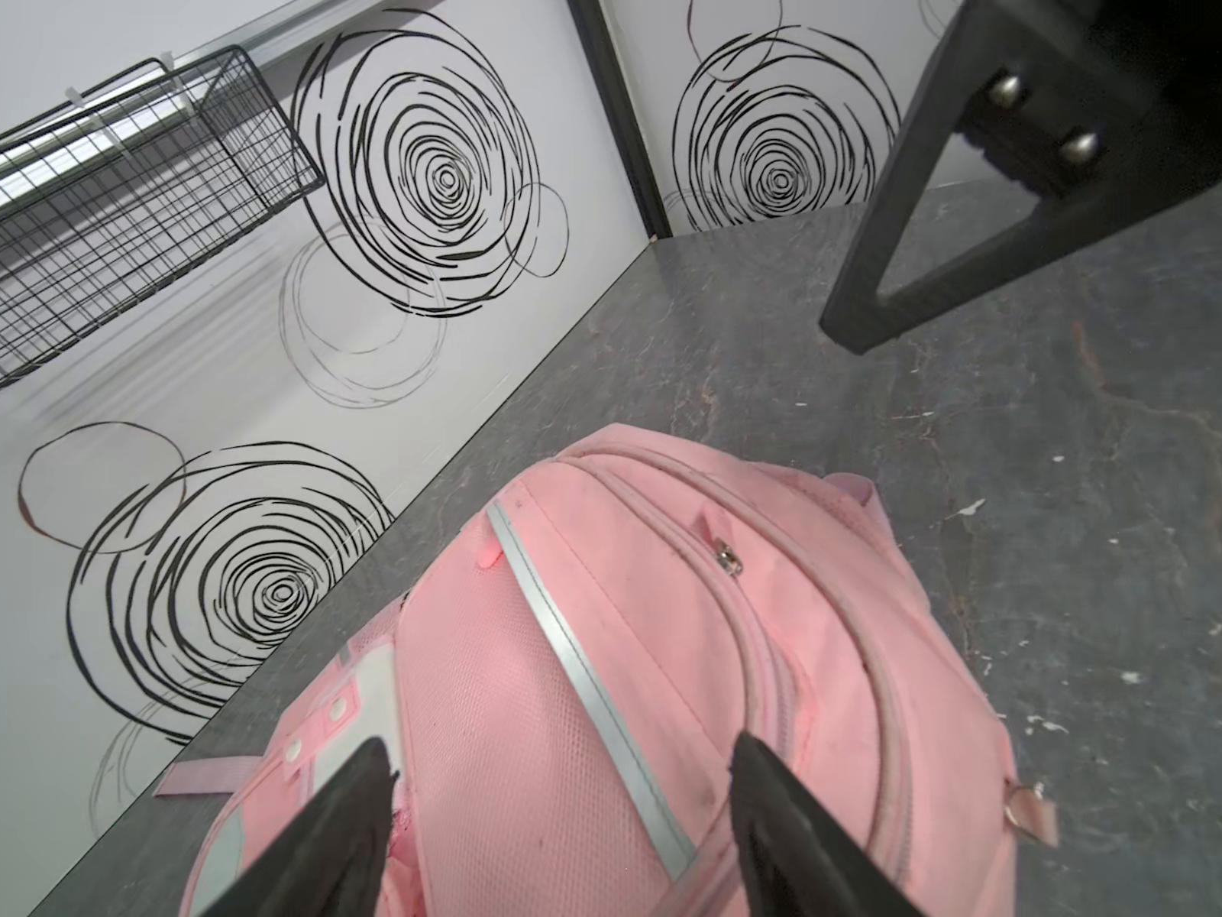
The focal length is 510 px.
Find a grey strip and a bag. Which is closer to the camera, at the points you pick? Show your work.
Grey strip: at (673, 845), depth ≈ 15.0 cm
Bag: at (673, 597), depth ≈ 20.0 cm
Comparison: 15.0 < 20.0
Closer: grey strip
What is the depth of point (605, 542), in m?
0.23
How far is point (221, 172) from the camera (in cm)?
47.9
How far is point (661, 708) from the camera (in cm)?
17.5
